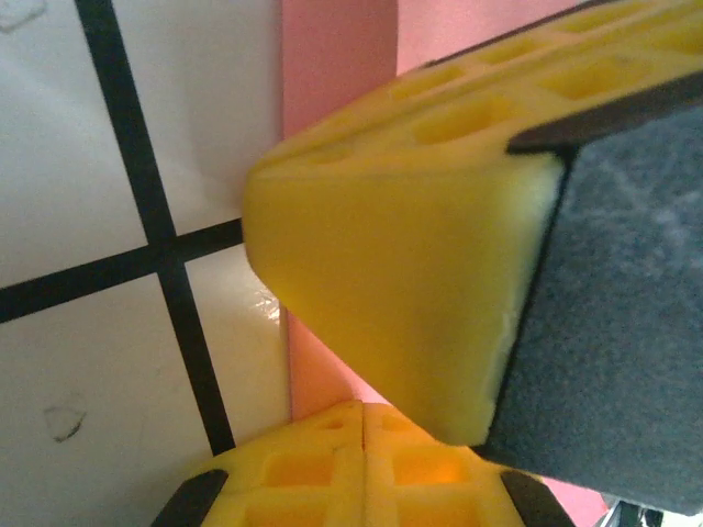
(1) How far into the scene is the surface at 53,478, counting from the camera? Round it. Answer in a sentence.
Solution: Looking through the camera, the surface at 53,478 is about 6 cm away.
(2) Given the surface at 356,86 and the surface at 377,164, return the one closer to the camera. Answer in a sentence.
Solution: Looking at the surface at 356,86 and the surface at 377,164, what sits nearer the lens is the surface at 377,164.
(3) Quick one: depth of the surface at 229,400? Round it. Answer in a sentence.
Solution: In this image, the depth of the surface at 229,400 is roughly 7 cm.
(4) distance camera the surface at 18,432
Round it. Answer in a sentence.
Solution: The range from the camera to the surface at 18,432 is 5 cm.
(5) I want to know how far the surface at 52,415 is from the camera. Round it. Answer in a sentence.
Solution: The photo places the surface at 52,415 at a depth of 5 cm.
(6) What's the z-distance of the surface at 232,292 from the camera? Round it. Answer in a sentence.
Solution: The camera sees the surface at 232,292 at a depth of 7 cm.
